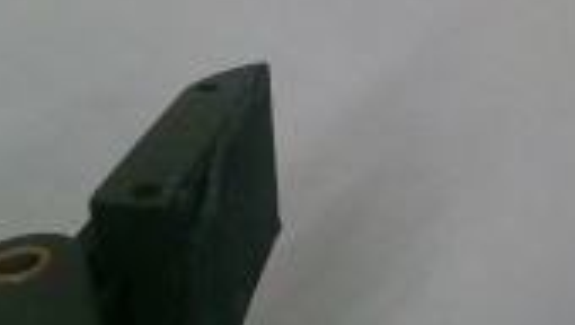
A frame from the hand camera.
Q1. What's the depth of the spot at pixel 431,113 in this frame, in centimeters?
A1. The z-distance from the camera to the spot at pixel 431,113 is 16.0 cm.

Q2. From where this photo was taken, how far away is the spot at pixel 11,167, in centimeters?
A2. The distance between the lens and the spot at pixel 11,167 is 14.8 cm.

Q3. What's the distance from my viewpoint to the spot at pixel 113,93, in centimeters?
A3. The estimated depth of the spot at pixel 113,93 from the camera is 15.5 cm.

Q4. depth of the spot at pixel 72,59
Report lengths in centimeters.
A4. The range from the camera to the spot at pixel 72,59 is 15.7 cm.

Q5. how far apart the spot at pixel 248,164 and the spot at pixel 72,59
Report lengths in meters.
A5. Between the spot at pixel 248,164 and the spot at pixel 72,59, the distance is 0.077 m.

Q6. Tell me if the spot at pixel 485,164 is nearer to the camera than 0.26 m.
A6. yes

